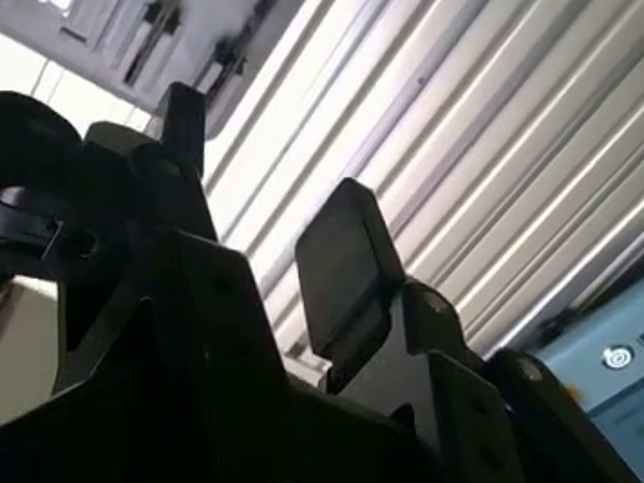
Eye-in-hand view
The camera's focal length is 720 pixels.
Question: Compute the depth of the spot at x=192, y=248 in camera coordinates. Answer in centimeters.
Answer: About 9.2 centimeters.

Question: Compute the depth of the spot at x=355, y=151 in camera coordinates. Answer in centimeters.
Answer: About 36.9 centimeters.

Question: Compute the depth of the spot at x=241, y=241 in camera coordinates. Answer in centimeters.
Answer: About 39.4 centimeters.

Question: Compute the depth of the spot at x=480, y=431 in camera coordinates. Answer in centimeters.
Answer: About 8.9 centimeters.

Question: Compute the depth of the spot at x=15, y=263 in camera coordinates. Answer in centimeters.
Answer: About 9.4 centimeters.

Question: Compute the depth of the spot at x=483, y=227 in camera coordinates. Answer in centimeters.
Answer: About 39.9 centimeters.

